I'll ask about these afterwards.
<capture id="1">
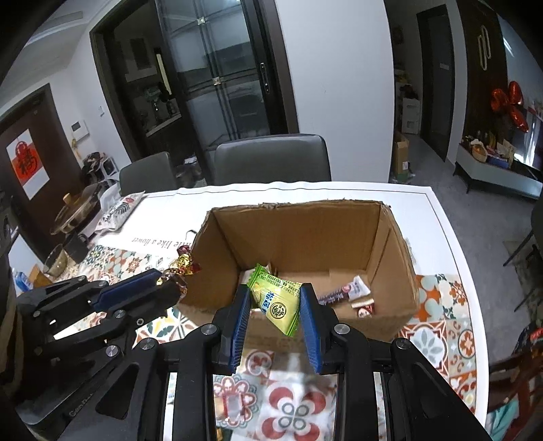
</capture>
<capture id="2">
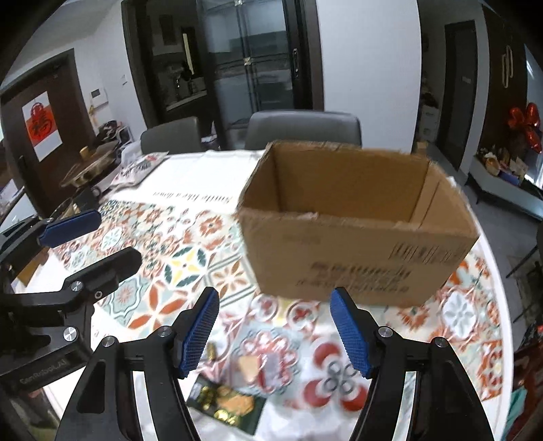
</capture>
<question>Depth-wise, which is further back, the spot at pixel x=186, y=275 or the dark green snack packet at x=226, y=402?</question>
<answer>spot at pixel x=186, y=275</answer>
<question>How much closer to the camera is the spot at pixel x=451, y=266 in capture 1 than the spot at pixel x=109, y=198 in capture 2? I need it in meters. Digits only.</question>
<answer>0.280</answer>
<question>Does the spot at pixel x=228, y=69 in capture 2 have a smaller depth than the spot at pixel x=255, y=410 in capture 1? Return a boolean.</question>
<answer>false</answer>
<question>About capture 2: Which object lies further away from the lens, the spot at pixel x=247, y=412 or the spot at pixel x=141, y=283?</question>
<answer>spot at pixel x=141, y=283</answer>
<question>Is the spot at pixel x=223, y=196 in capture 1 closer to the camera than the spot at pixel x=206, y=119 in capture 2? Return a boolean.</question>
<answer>true</answer>
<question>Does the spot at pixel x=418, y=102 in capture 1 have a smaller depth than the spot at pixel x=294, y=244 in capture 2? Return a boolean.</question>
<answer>false</answer>
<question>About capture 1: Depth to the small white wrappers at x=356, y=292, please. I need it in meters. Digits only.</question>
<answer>0.289</answer>
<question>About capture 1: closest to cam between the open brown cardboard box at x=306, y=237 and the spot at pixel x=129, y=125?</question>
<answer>open brown cardboard box at x=306, y=237</answer>
